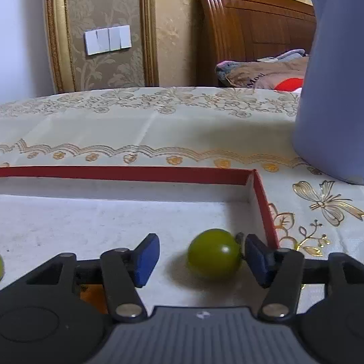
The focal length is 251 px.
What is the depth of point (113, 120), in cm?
36.9
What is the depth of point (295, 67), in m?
1.062
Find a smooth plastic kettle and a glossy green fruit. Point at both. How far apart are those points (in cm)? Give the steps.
Smooth plastic kettle: pixel (360, 83), depth ≈ 20.1 cm
Glossy green fruit: pixel (214, 254), depth ≈ 14.3 cm
Offset across the image ≈ 20.6 cm
Depth offset = 20.1 - 14.3 = 5.8 cm
Straight-line distance = sqrt(offset across the image^2 + depth offset^2) = sqrt(20.6^2 + 5.8^2) = 21.4 cm
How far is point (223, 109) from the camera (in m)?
0.402
